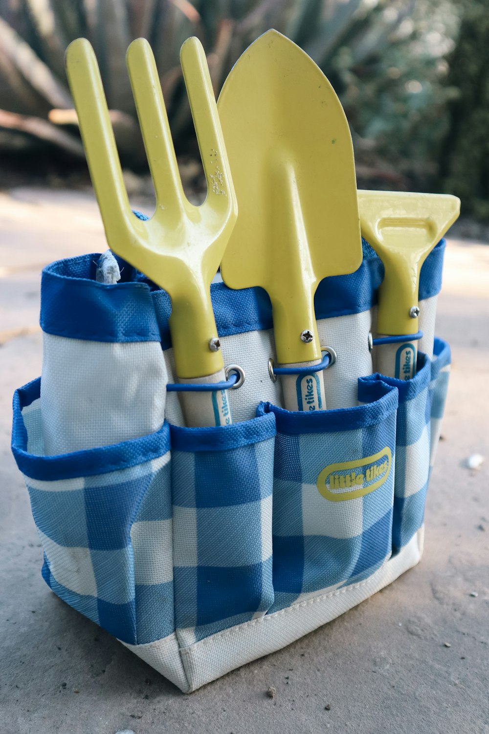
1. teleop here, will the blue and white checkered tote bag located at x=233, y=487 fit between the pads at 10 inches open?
Yes.
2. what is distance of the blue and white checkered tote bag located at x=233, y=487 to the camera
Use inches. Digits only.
20.6
